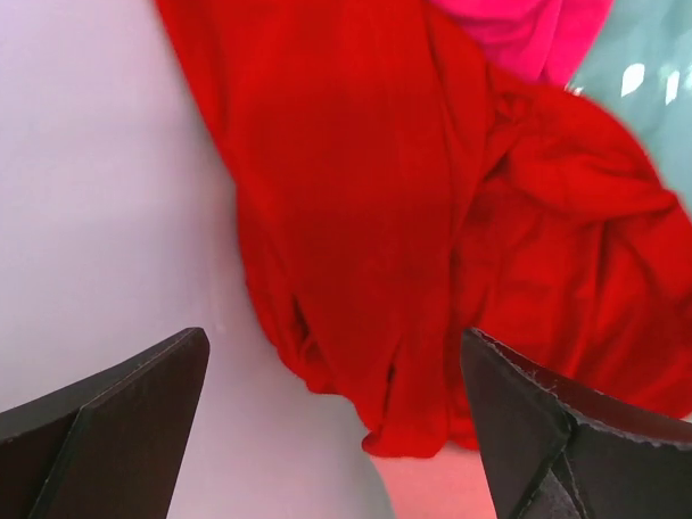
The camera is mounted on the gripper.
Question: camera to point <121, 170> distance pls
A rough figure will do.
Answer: Approx. 15 cm.

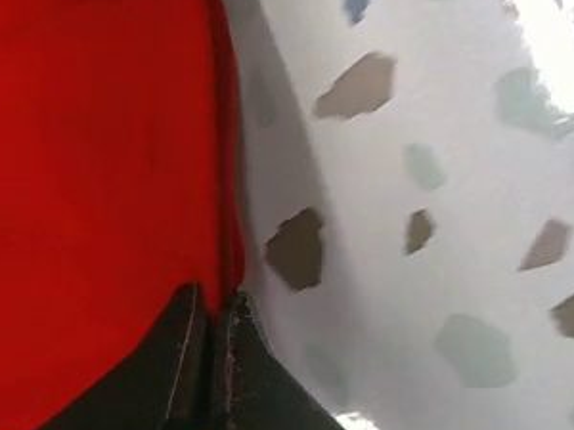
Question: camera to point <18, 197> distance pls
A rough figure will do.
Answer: Approx. 18 cm.

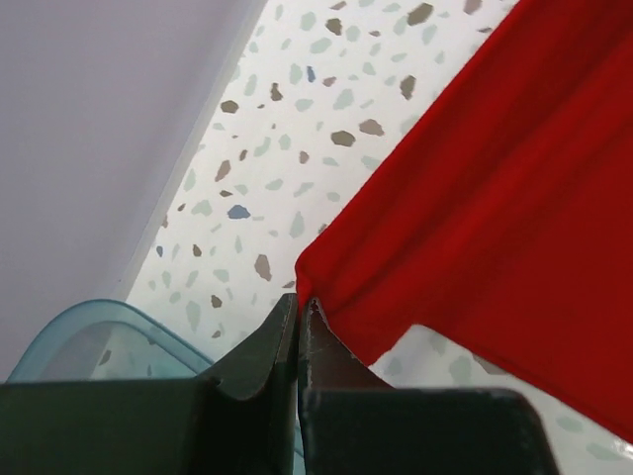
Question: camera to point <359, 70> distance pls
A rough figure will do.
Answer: Approx. 30 cm.

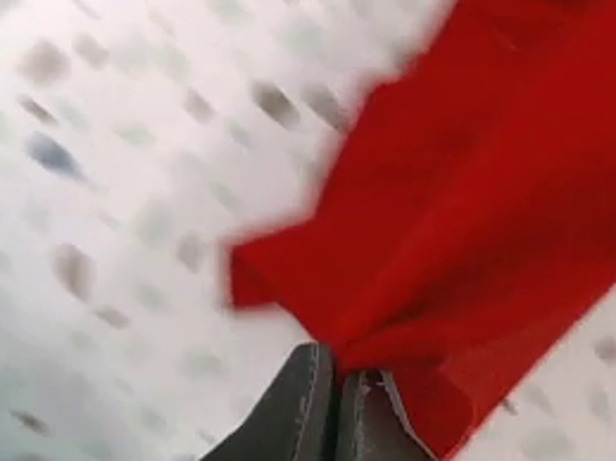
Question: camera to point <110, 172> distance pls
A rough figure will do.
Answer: Approx. 42 cm.

